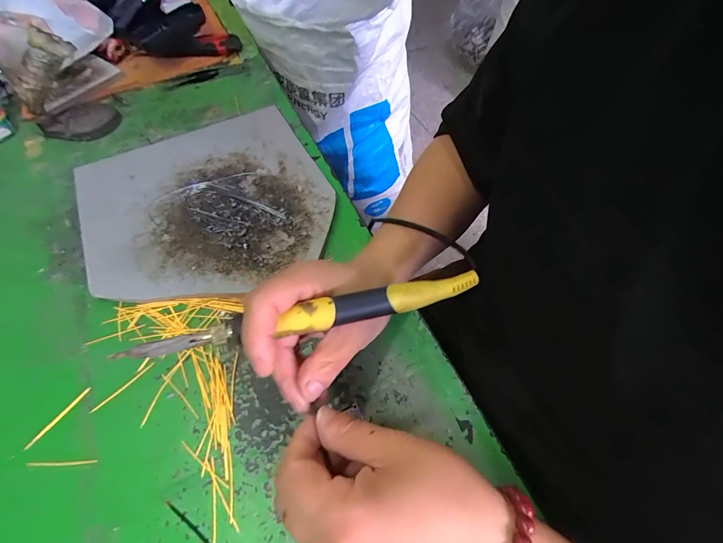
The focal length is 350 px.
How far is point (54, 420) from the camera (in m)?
0.282
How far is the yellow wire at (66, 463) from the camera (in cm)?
26.6
